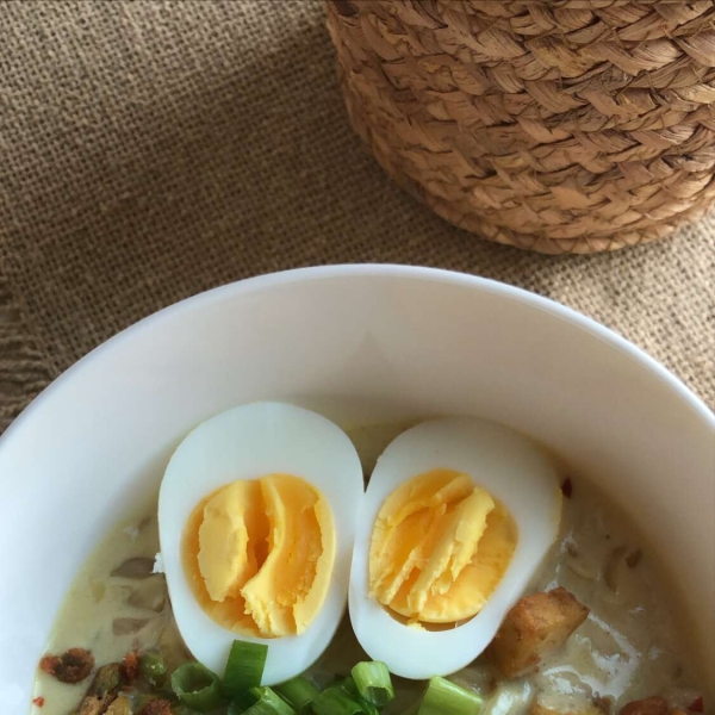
The width across the egg white seen at (x=256, y=459) works out to 0.04 m.
The estimated width of the yellow egg yolk seen at (x=261, y=555) is 0.03 m.
The direct distance between the egg white seen at (x=256, y=459) and the yellow egg yolk seen at (x=261, y=555) works out to 0.02 m.
The longest measurement of the fried crouton seen at (x=535, y=629) is around 0.02 m.
The length of the egg white seen at (x=256, y=459) is about 0.05 m.
